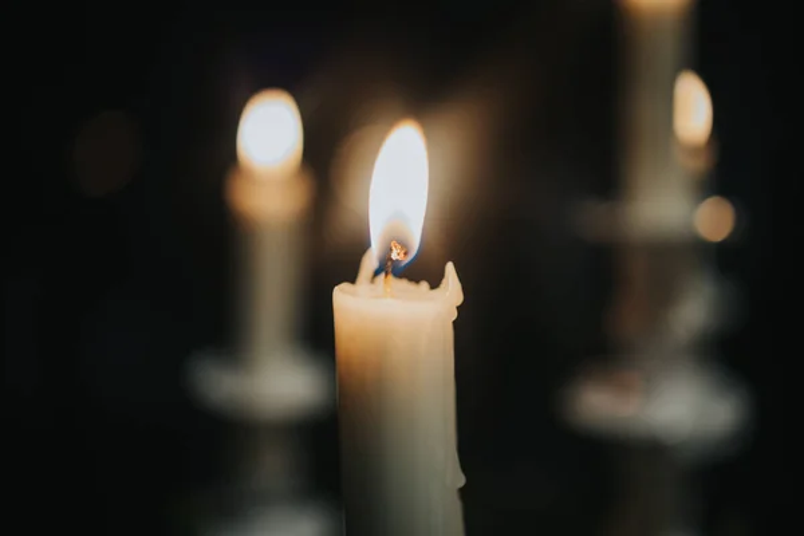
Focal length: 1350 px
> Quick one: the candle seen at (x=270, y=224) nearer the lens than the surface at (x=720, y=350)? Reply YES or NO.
YES
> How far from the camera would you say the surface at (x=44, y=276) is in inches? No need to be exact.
22 inches
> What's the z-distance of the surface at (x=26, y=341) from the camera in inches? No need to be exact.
22 inches
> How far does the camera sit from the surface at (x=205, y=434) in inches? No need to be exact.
23 inches
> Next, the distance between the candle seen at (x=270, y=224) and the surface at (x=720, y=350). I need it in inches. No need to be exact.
8 inches
